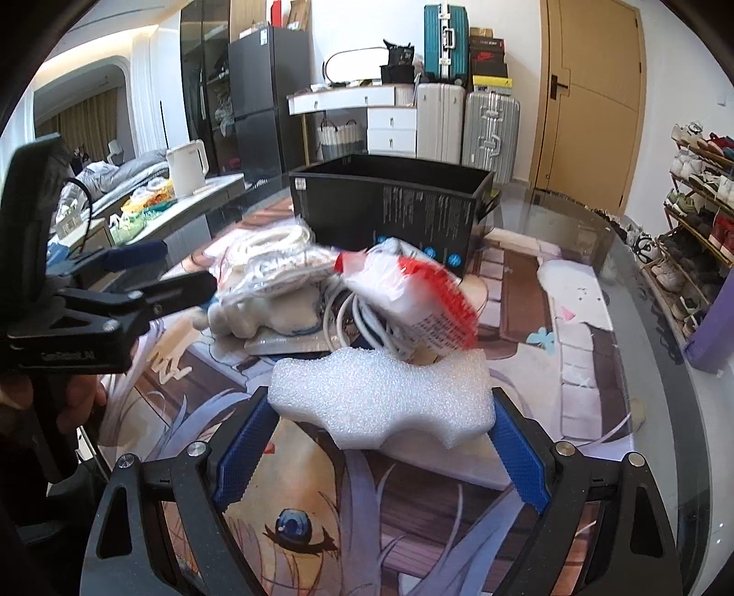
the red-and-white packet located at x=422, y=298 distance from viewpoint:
0.102 meters.
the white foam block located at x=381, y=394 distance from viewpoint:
0.104 meters.
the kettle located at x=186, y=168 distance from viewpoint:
0.805 meters.
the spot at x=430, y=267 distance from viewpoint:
0.104 meters.
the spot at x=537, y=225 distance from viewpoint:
0.345 meters.
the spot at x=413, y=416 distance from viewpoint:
0.100 meters.
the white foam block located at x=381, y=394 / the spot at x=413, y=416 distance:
0.015 meters.
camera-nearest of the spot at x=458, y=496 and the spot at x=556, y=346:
The spot at x=458, y=496.
